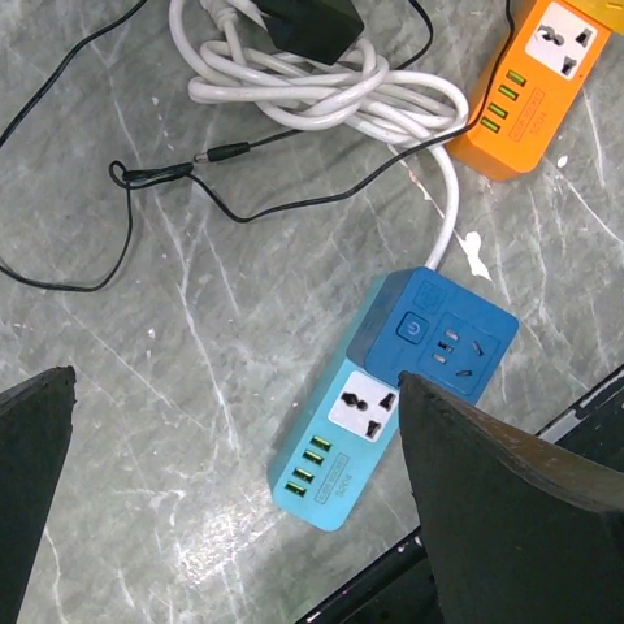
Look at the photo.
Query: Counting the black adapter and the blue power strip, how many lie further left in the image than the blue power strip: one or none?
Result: One.
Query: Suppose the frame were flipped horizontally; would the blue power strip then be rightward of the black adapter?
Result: No.
